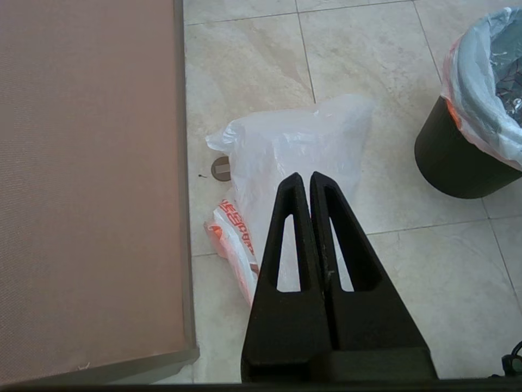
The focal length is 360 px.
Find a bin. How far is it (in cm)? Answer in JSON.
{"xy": [449, 168], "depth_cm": 66.3}
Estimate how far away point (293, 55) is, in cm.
89.3
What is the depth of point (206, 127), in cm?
81.0
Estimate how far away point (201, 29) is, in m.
0.933
